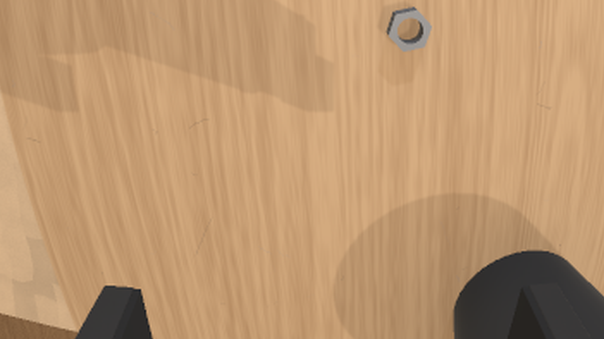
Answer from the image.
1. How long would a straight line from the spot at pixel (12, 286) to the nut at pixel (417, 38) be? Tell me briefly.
That's roughly 214 millimetres.
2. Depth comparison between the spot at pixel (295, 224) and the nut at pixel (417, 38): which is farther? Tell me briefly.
That would be the spot at pixel (295, 224).
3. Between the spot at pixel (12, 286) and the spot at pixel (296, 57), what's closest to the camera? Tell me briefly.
Pretty sure it's the spot at pixel (296, 57).
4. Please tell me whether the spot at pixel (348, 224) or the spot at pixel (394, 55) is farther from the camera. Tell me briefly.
The spot at pixel (348, 224) is the more distant one.
